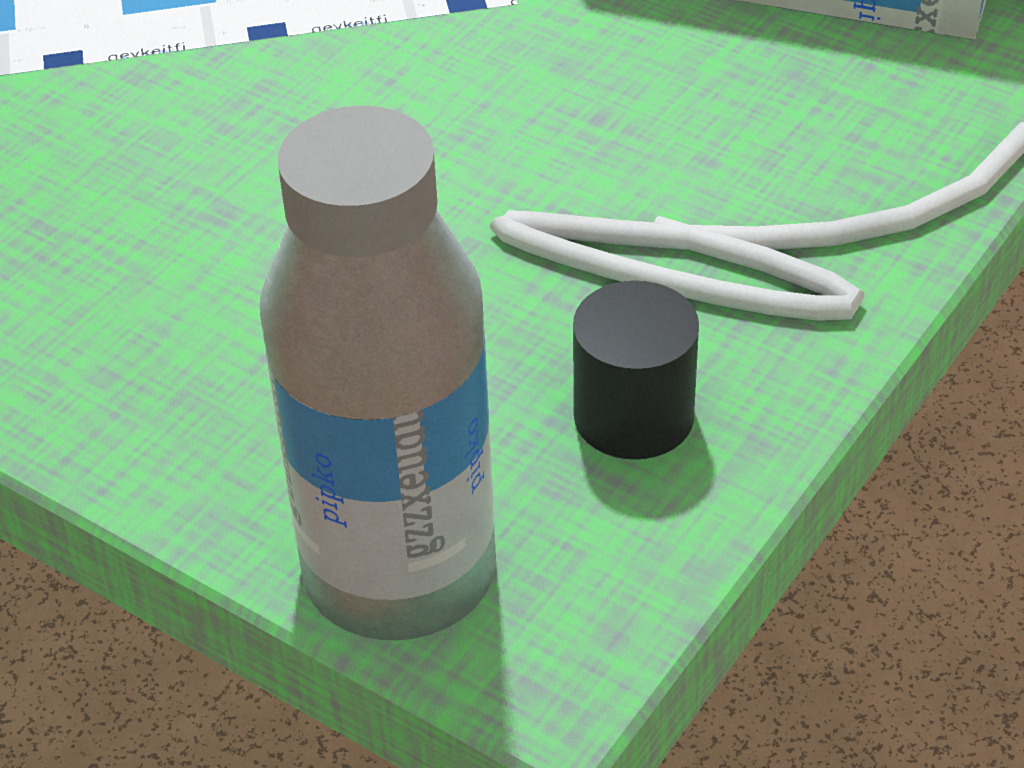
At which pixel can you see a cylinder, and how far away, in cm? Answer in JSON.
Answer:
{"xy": [635, 369], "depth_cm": 47.9}

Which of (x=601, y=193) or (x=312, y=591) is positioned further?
(x=601, y=193)

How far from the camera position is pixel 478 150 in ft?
1.92

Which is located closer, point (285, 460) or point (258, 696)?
point (285, 460)

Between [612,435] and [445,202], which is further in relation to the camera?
[445,202]

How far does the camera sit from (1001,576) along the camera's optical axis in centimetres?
130.8

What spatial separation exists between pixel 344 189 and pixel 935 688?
0.94 m

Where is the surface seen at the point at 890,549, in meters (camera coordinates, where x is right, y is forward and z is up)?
(0.245, 1.325, -0.107)

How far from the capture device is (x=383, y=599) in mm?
454

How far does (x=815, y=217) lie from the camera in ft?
1.84

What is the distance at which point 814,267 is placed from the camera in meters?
0.54

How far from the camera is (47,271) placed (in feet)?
1.82

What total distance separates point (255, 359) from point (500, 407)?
0.07 metres

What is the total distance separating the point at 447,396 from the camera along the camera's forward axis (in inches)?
16.39

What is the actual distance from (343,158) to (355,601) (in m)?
0.11

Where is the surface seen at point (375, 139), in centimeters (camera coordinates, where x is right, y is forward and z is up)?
(-2.6, 39.5, 4.7)

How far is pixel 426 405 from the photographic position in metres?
0.41

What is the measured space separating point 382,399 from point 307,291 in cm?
2.7
